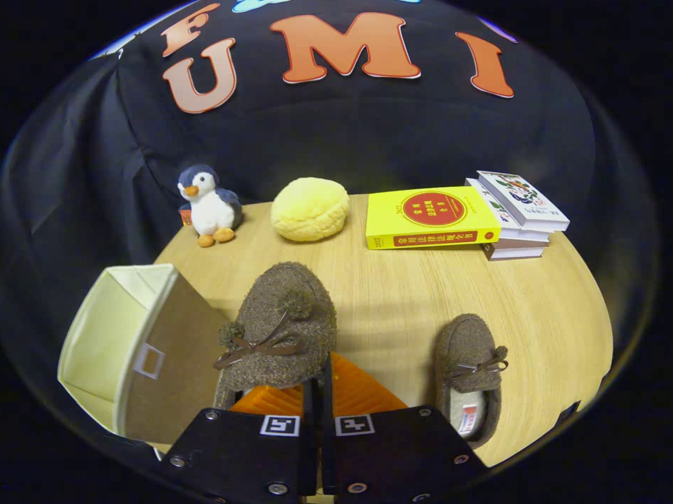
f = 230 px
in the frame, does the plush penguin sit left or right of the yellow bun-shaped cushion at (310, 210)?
left
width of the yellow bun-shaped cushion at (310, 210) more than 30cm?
no
